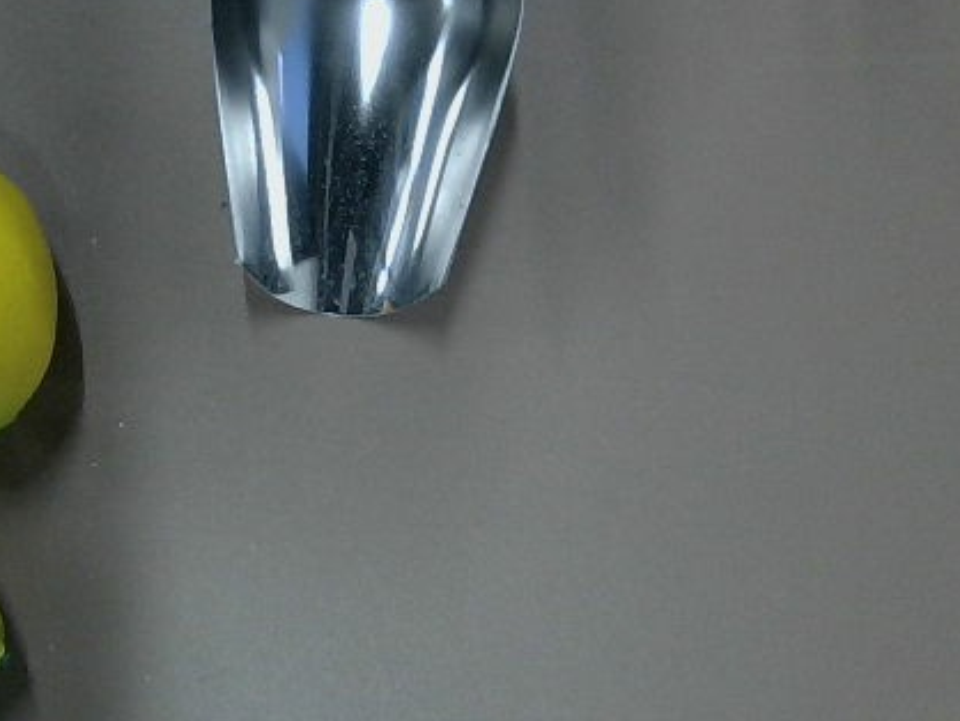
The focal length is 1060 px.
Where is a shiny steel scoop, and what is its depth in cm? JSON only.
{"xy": [366, 1], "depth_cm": 33.4}
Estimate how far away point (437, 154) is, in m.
0.347
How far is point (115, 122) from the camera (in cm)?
36.9
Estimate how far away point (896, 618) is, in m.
0.379
